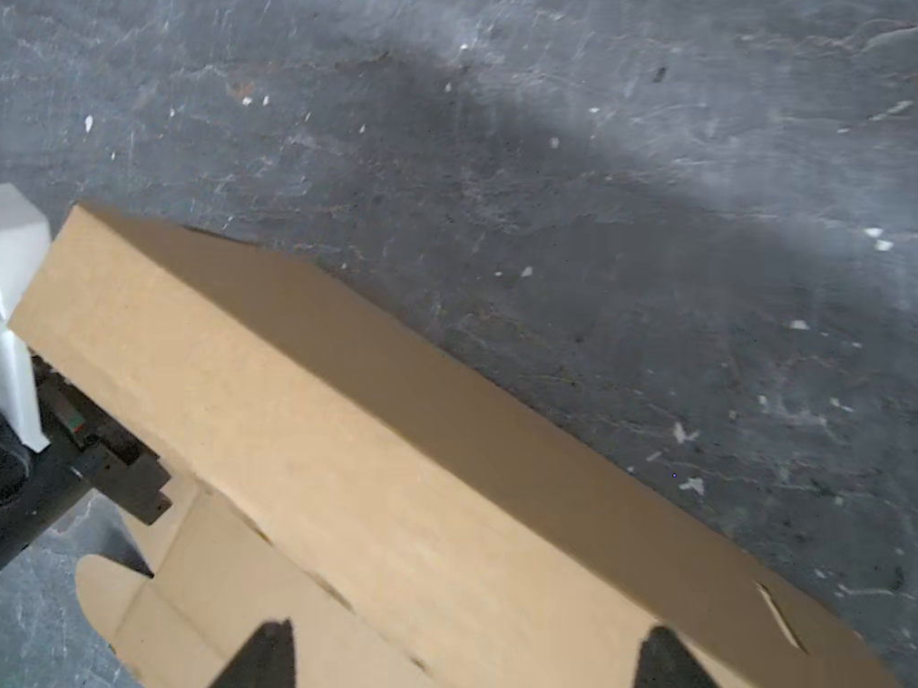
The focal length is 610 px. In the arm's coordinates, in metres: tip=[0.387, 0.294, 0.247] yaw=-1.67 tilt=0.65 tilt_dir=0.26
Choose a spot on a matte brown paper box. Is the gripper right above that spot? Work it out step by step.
Matte brown paper box: at (482, 566)
Spot straight below the gripper: (529, 545)
Offset right in the picture ~ -0.013 m
Offset up in the picture ~ -0.005 m
Picture right, in the arm's axes = (cos(yaw), sin(yaw)) = (cos(-1.67), sin(-1.67)) = (-0.099, -0.995)
Picture up, in the arm's axes = (-sin(yaw), cos(yaw)) = (0.995, -0.099)
Move = offset right * picture right + offset up * picture up = -0.013 * (-0.099, -0.995) + (-0.005) * (0.995, -0.099) = (-0.004, 0.013) m
New position = tip + move = (0.387, 0.294) + (-0.004, 0.013) = (0.383, 0.307) m
Length of the move = sqrt((-0.004)**2 + 0.013**2) = 0.014 m
Lined up (within 0.02 m)? 0.014 < 0.02, so yes
